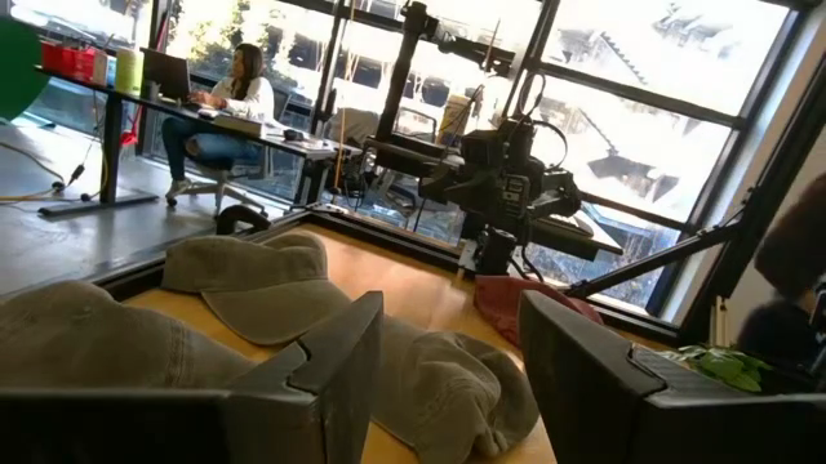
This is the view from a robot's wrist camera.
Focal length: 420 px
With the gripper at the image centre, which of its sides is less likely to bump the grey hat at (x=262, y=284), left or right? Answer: right
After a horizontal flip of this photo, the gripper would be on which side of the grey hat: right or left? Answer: left
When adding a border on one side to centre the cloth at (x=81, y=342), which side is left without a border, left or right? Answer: right
